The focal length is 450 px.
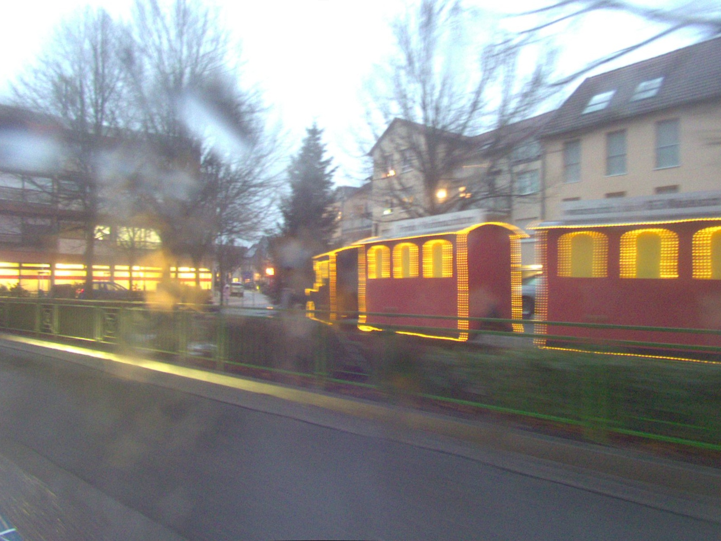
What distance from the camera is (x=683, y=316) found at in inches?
257

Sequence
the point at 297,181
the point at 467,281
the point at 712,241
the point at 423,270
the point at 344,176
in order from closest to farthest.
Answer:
the point at 712,241, the point at 467,281, the point at 423,270, the point at 344,176, the point at 297,181

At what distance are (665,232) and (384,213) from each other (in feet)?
91.8

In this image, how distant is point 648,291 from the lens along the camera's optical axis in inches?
265

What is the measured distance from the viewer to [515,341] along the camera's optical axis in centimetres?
958

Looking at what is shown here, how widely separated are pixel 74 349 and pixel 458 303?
7735mm

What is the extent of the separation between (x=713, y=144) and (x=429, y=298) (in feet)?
58.6

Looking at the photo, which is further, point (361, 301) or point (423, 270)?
point (361, 301)

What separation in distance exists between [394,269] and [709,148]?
57.8 ft

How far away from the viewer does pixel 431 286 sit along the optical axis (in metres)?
8.61

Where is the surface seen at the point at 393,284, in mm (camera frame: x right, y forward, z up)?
(677, 9427, -287)

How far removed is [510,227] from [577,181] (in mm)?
16989

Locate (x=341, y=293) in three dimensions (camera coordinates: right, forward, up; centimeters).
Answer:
(-48, 1111, -55)

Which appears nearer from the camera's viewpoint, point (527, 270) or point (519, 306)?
point (527, 270)

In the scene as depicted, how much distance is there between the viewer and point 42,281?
27306 millimetres

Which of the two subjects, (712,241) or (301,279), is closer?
(712,241)

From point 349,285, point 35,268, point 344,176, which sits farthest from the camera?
point 35,268

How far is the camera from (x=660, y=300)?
6.66 metres

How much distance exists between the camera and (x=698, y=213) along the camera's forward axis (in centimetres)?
690

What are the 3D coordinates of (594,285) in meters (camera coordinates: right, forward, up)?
(3.50, 7.05, -0.21)

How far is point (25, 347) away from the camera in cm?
938

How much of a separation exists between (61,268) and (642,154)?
36850mm

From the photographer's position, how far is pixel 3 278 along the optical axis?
29.5 m
